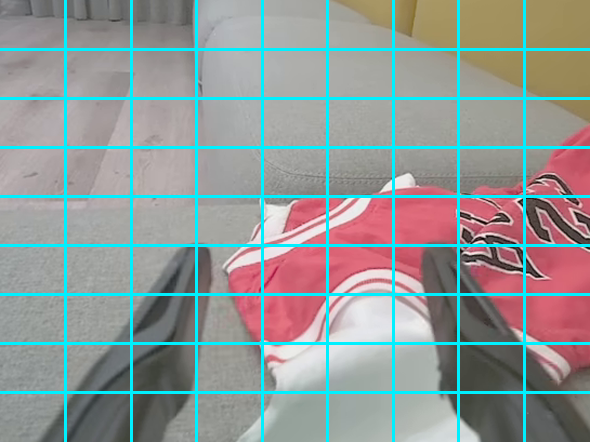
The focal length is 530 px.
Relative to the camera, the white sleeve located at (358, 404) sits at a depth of eighteen centimetres.
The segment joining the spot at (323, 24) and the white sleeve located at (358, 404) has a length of one hundred thirty centimetres.
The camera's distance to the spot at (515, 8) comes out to one hundred seven centimetres.
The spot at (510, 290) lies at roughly twenty-eight centimetres from the camera.
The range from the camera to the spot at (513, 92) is eighty-eight centimetres.
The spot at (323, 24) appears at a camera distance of one hundred thirty-four centimetres.
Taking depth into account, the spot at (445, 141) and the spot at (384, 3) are one hundred twenty-eight centimetres apart.
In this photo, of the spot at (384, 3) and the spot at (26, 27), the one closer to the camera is the spot at (384, 3).
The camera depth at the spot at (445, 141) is sixty-two centimetres.
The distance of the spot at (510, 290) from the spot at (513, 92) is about seventy centimetres.
